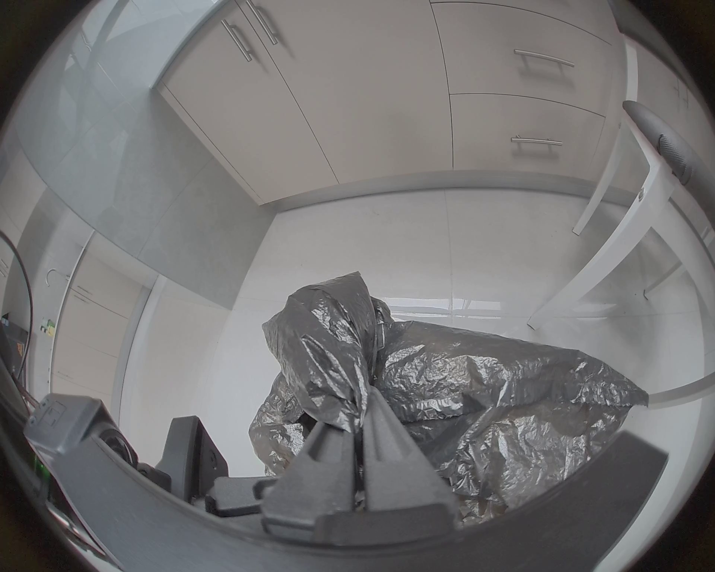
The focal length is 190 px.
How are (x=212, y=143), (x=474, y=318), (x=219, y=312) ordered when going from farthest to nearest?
1. (x=219, y=312)
2. (x=212, y=143)
3. (x=474, y=318)

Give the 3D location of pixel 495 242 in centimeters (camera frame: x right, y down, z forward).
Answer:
(38.7, -12.4, 46.3)

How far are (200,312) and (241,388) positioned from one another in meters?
0.487

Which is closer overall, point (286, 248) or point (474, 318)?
point (474, 318)

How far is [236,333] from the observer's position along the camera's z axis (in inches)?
24.82

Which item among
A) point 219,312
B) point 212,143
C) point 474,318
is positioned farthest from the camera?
point 219,312

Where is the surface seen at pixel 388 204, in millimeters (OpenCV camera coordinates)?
(112, -297, 658)

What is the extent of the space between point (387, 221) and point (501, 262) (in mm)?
369

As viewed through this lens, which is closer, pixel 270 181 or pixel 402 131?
pixel 402 131

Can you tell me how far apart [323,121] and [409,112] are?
0.230 metres

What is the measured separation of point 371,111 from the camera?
382 millimetres

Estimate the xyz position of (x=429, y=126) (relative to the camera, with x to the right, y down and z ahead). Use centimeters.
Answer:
(18.5, -40.9, 38.7)

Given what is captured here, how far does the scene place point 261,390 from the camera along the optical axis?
1.623 feet

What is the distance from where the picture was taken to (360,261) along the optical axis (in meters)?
0.583

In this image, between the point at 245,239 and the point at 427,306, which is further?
the point at 245,239

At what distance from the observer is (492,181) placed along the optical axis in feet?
1.728

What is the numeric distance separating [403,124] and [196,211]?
2.336 ft

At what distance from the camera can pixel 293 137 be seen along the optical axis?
47.4 centimetres

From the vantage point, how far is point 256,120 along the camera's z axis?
0.421 m

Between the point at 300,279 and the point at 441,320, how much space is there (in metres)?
0.450

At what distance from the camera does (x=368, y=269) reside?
562 mm

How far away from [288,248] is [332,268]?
9.79 inches

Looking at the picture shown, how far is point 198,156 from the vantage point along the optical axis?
0.487 meters
